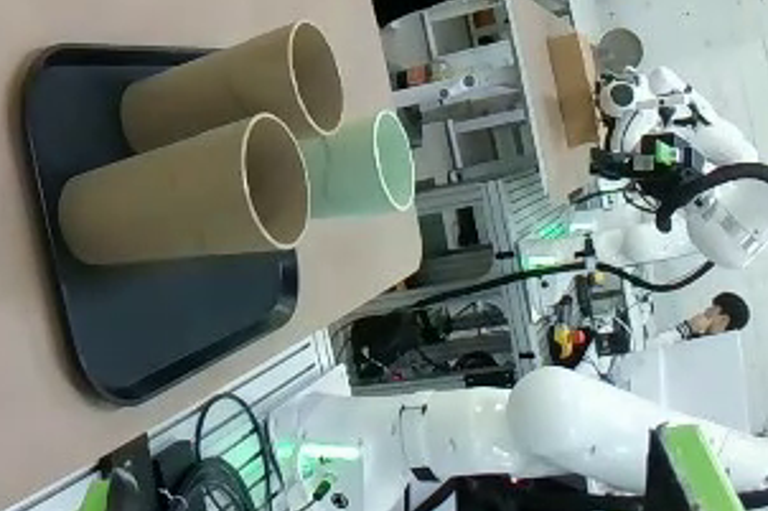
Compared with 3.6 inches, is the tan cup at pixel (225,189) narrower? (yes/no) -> Yes
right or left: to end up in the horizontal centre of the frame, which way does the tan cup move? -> Right
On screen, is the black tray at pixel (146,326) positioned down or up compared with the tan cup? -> Down
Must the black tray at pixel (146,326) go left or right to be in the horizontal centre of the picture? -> Right
